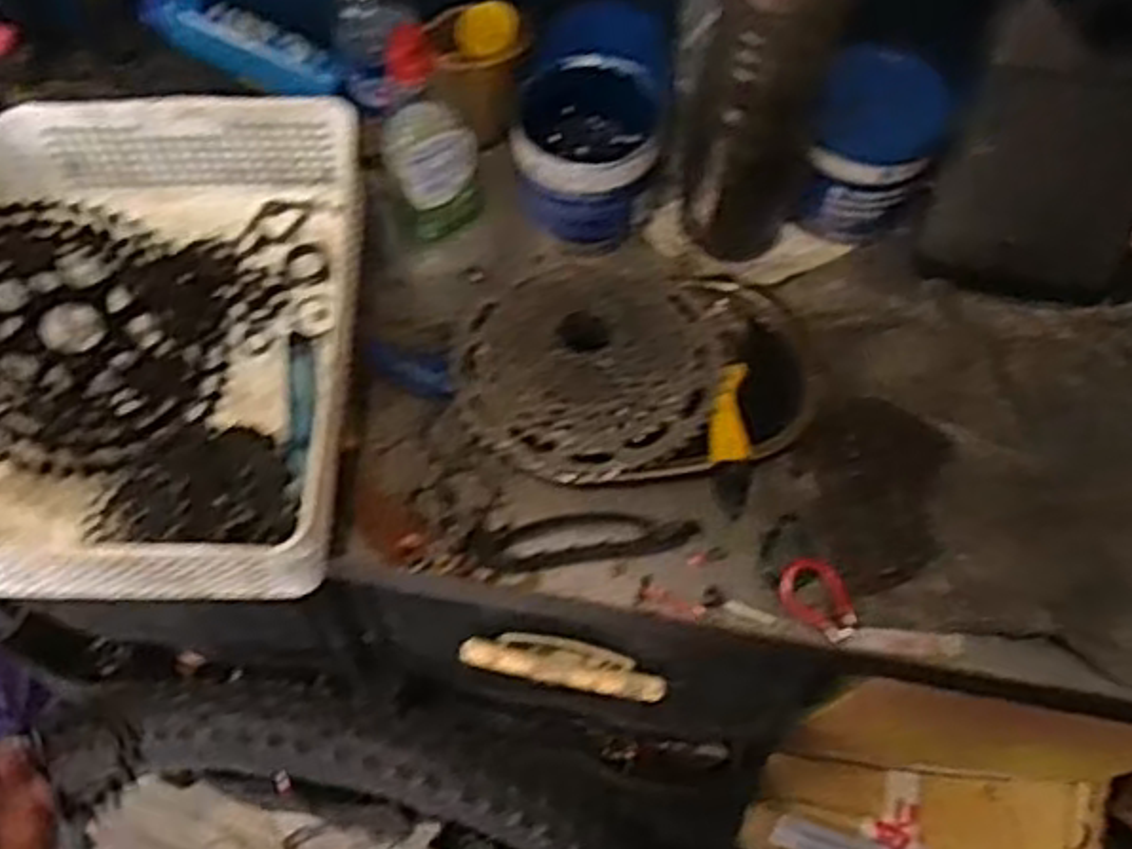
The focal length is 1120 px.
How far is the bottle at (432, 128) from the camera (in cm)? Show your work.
Edge pixels: (391, 34), (460, 229)
Actual span ~ 14.6 cm
Span in pixels = sqrt((460 - 391)**2 + (229 - 34)**2) = 207 px
Distance from the camera = focal length * actual span / span in pixels = 1120 * 14.6 / 207 = 79.0 cm
